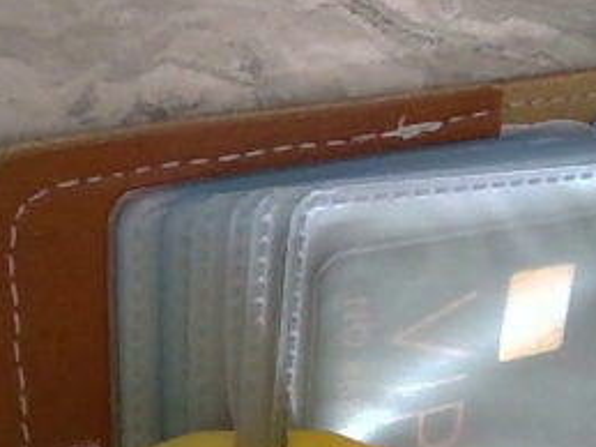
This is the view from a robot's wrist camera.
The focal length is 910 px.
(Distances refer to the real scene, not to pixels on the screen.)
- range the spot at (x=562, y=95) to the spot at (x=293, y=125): 4 cm
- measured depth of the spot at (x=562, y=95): 10 cm
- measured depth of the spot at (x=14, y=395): 8 cm
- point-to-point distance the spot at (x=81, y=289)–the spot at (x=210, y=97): 2 cm
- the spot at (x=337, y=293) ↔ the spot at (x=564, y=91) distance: 4 cm
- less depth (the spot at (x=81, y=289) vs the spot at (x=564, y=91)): the spot at (x=81, y=289)
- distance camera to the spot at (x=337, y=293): 9 cm
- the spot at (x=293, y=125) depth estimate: 9 cm
